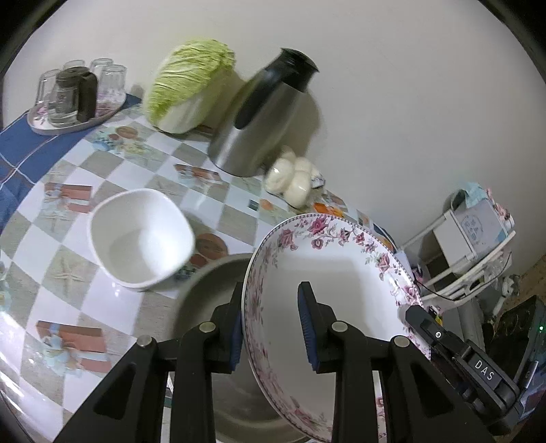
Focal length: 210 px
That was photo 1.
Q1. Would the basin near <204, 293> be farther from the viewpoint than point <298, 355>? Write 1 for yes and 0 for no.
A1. 1

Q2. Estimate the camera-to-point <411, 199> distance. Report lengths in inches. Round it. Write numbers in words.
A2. twenty-four inches

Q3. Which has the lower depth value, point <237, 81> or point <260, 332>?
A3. point <260, 332>

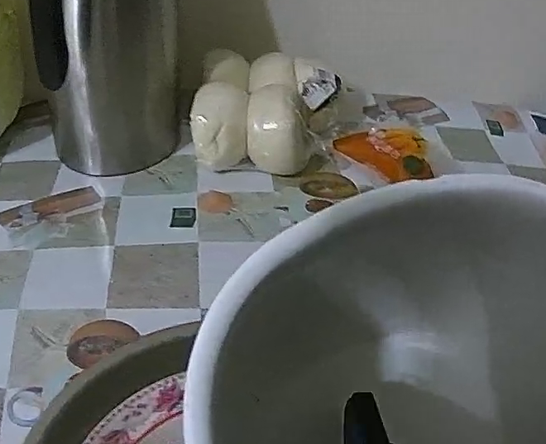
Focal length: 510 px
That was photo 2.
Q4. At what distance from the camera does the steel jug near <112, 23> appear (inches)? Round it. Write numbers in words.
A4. fourteen inches

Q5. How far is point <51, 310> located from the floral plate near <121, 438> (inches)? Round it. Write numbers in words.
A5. five inches

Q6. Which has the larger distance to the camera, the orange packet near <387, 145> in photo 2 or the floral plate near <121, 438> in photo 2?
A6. the orange packet

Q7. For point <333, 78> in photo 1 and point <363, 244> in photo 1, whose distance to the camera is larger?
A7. point <333, 78> in photo 1

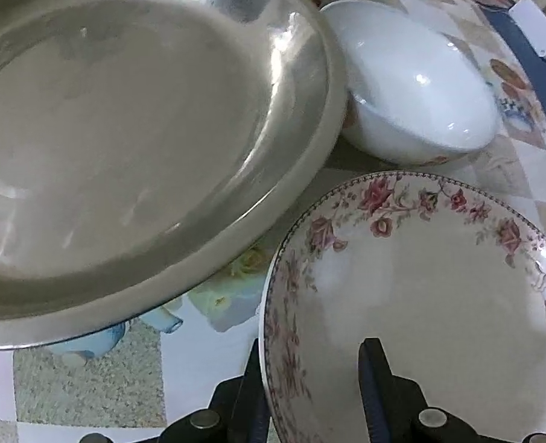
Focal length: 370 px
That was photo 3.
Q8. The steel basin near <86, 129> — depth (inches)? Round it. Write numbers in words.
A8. six inches

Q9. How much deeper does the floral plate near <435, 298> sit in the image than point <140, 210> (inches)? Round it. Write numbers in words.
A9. one inch

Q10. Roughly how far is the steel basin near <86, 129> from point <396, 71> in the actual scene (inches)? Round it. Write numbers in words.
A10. seven inches

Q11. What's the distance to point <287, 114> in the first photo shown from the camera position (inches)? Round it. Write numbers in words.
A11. fourteen inches

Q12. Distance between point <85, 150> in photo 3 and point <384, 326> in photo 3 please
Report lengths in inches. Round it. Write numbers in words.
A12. six inches

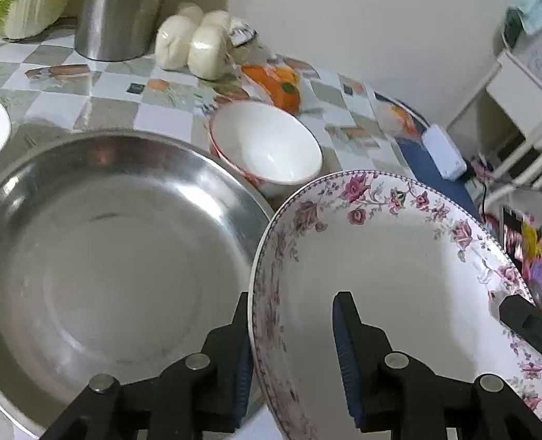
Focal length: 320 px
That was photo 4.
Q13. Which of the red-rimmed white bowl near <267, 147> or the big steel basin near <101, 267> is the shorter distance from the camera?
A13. the big steel basin

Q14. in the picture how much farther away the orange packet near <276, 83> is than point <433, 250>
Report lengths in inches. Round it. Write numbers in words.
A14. nine inches

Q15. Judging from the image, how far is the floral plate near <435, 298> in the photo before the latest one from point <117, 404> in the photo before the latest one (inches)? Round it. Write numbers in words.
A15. six inches

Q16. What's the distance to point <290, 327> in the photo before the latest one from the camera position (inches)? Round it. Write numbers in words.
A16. five inches

